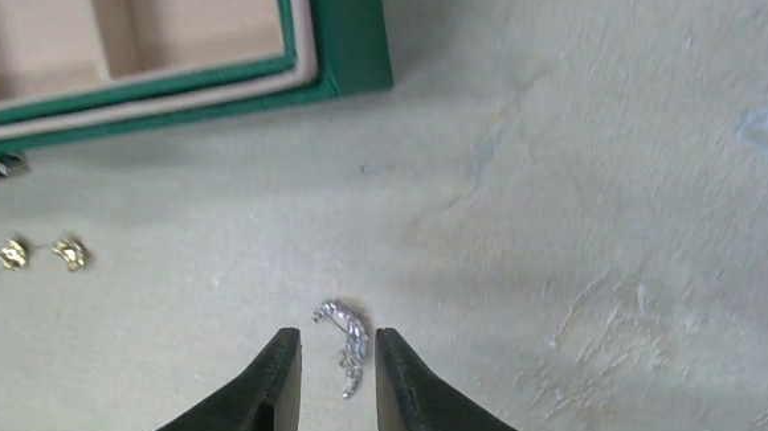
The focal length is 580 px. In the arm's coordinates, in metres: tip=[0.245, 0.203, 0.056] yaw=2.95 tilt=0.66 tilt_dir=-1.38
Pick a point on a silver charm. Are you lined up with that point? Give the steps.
Silver charm: at (334, 313)
Spot straight below the gripper: (378, 287)
Offset right in the picture: about -0.015 m
Offset up in the picture: about -0.011 m
Picture right, in the arm's axes = (cos(yaw), sin(yaw)) = (cos(2.95), sin(2.95)) = (-0.982, 0.190)
Picture up, in the arm's axes = (-sin(yaw), cos(yaw)) = (-0.190, -0.982)
Move = offset right * picture right + offset up * picture up = -0.015 * (-0.982, 0.190) + (-0.011) * (-0.190, -0.982) = (0.017, 0.008) m
Target = tip + move = (0.245, 0.203) + (0.017, 0.008) = (0.262, 0.211) m
Distance to move = sqrt(0.017^2 + 0.008^2) = 0.019 m
Lined up (within 0.02 m)? 0.019 < 0.02, so yes
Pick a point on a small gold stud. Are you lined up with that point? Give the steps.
Small gold stud: at (69, 247)
Spot straight below the gripper: (378, 287)
Offset right in the picture: about -0.120 m
Offset up in the picture: about 0.007 m
Picture right, in the arm's axes = (cos(yaw), sin(yaw)) = (cos(2.95), sin(2.95)) = (-0.982, 0.190)
Picture up, in the arm's axes = (-sin(yaw), cos(yaw)) = (-0.190, -0.982)
Move = offset right * picture right + offset up * picture up = -0.120 * (-0.982, 0.190) + 0.007 * (-0.190, -0.982) = (0.117, -0.030) m
Target = tip + move = (0.245, 0.203) + (0.117, -0.030) = (0.362, 0.173) m
Distance to move = sqrt(0.117^2 + (-0.030)^2) = 0.121 m
Lined up (within 0.02 m)? 0.121 >= 0.02, so no
